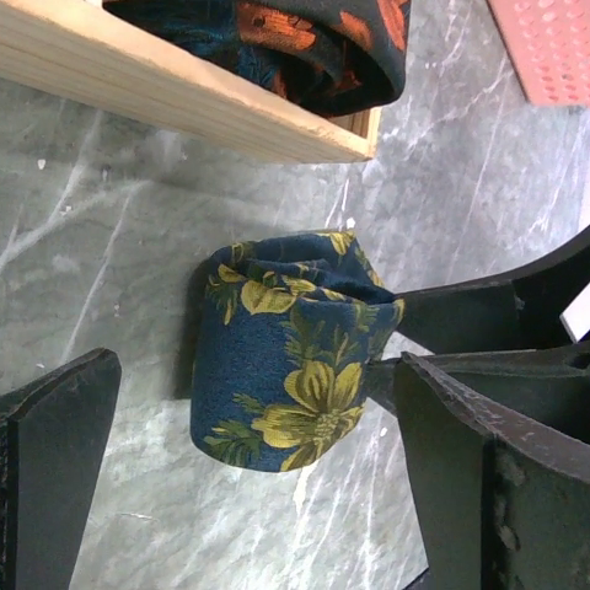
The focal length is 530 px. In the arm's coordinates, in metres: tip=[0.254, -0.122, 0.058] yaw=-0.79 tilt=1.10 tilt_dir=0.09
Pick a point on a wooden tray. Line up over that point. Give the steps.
Wooden tray: at (49, 43)
Where the gripper would land: (140, 335)
Gap right in the image ≈ -0.051 m
Gap up in the image ≈ 0.073 m
Image right, in the arm's axes = (cos(yaw), sin(yaw)) = (cos(-0.79), sin(-0.79)) = (0.704, -0.710)
Image up, in the arm's axes = (-sin(yaw), cos(yaw)) = (0.710, 0.704)
Move = gap right × image right + gap up × image up = -0.051 × (0.704, -0.710) + 0.073 × (0.710, 0.704) = (0.016, 0.088) m
Goal = tip + move = (0.254, -0.122) + (0.016, 0.088) = (0.270, -0.034) m
Length of the move = √(0.016² + 0.088²) = 0.089 m
Lined up before moving (within 0.02 m)? 0.089 ≥ 0.02, so no
